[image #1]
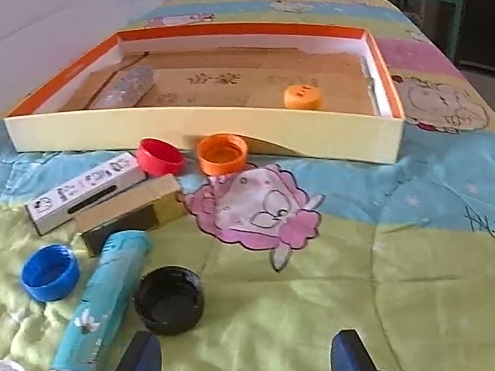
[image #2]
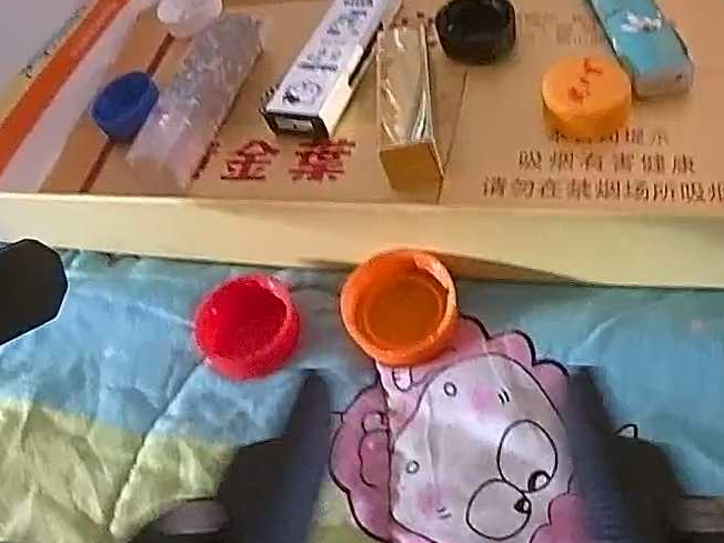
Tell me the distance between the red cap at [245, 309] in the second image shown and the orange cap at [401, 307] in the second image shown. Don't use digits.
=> five centimetres
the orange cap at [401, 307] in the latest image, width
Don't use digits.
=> three centimetres
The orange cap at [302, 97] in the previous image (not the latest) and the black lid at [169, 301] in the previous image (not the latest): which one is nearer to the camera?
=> the black lid
